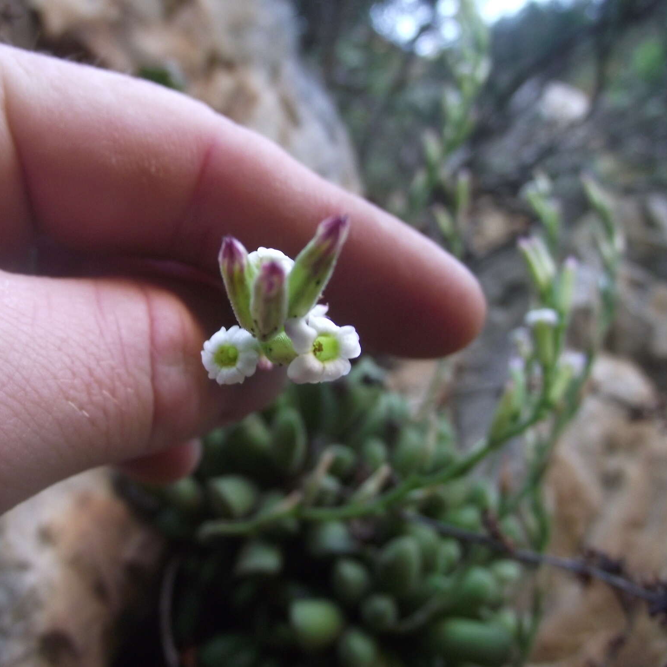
Q: How much jaw opening does the dark twig seen at (540, 558) require?
A: 0.4 centimeters
Q: Camera-to-dark twig seen at (540, 558) range?
(A) 22.3 centimeters
(B) 37.2 centimeters
(C) 62.3 centimeters
A: (A)
